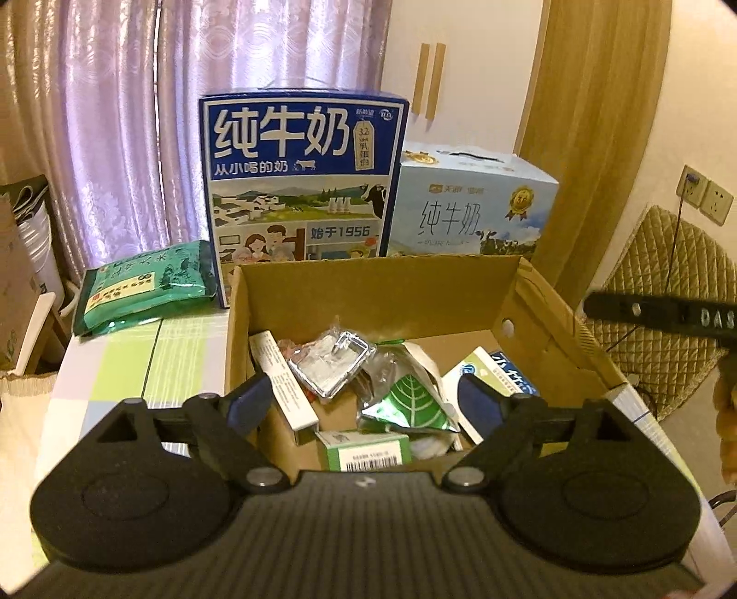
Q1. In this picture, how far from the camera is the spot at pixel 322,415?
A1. 0.338m

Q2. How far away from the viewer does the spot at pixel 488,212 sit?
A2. 0.452m

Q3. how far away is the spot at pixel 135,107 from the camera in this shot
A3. 0.879m

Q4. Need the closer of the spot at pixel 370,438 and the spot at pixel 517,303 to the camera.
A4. the spot at pixel 370,438

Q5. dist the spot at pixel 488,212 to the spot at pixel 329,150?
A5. 0.240m

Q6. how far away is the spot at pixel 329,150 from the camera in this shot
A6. 0.346m

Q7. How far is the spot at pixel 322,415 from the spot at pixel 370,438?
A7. 0.132m

